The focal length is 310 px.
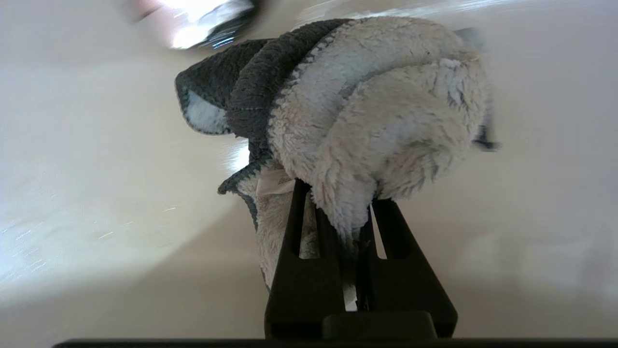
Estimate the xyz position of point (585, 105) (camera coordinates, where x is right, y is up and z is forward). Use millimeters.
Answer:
(125, 33, 140)

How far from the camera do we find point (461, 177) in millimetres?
163

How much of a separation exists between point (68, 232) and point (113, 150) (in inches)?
2.50

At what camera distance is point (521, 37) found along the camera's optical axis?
140 millimetres

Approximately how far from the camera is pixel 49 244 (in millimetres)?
196

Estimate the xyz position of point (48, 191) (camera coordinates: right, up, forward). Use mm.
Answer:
(-158, -8, 190)

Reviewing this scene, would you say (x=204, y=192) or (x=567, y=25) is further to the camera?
(x=204, y=192)

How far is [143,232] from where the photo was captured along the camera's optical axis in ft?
0.635

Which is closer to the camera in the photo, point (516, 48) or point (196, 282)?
point (516, 48)

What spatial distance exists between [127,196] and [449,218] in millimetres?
186

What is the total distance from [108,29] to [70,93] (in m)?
0.043

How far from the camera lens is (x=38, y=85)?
174mm

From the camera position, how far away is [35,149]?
183mm

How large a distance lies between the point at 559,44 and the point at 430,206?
9.2cm

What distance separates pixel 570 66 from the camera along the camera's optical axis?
5.44 inches

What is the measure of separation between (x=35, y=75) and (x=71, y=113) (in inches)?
1.04

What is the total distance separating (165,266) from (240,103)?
0.444 ft

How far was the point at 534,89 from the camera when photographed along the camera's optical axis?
144mm

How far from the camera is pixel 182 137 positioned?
0.583ft

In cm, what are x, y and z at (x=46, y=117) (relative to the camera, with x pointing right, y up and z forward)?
(-15.0, 3.5, 17.8)
